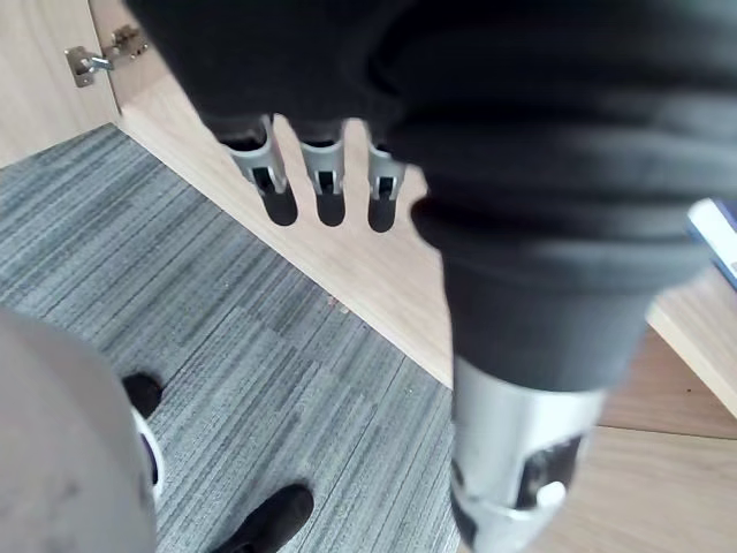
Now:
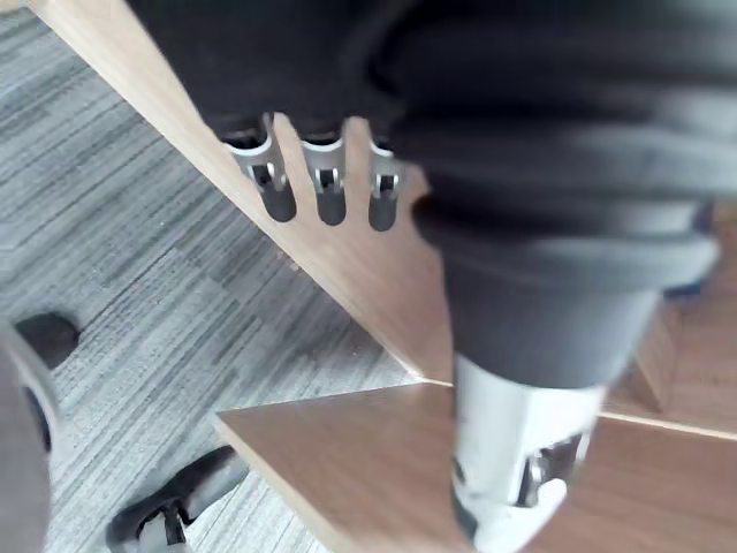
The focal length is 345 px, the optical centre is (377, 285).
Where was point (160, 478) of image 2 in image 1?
[235, 524]
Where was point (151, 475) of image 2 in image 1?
[227, 521]
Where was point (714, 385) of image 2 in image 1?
out of view
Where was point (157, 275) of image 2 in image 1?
[224, 332]
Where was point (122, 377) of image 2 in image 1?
[199, 427]
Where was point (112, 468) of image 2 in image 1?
[193, 515]
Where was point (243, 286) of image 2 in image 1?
[299, 333]
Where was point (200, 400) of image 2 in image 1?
[268, 445]
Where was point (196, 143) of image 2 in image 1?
[249, 211]
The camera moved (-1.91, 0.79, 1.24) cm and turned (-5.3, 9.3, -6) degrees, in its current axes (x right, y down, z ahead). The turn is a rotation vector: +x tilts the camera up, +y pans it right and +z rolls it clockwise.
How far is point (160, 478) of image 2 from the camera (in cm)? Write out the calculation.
In image 1: (235, 524)
Lens distortion: small
With the camera's turn undone = (235, 524) rotated by (5.3, -9.3, 6) degrees = (151, 479)
Parallax in x = 151 - 160 = -9 px, too small to triangulate
Estimated depth ~ 47.7 cm
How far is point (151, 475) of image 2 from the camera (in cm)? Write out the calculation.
In image 1: (227, 521)
Lens distortion: small
With the camera's turn undone = (227, 521) rotated by (5.3, -9.3, 6) degrees = (142, 476)
Parallax in x = 142 - 151 = -9 px, too small to triangulate
Estimated depth ~ 47.1 cm
